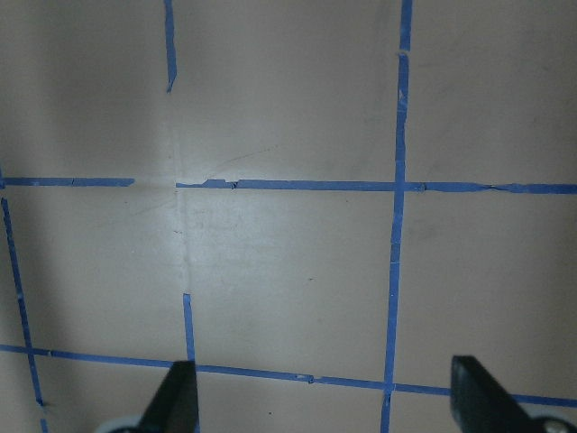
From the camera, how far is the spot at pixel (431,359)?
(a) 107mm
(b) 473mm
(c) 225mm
(b) 473mm
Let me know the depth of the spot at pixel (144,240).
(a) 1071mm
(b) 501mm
(b) 501mm
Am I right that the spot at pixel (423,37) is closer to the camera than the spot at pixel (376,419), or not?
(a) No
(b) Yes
(b) Yes
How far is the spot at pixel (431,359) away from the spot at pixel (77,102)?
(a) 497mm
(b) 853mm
(a) 497mm
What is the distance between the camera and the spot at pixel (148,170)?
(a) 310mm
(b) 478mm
(b) 478mm
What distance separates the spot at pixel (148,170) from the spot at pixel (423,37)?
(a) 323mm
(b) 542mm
(a) 323mm
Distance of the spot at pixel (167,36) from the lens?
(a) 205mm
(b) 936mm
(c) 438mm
(c) 438mm
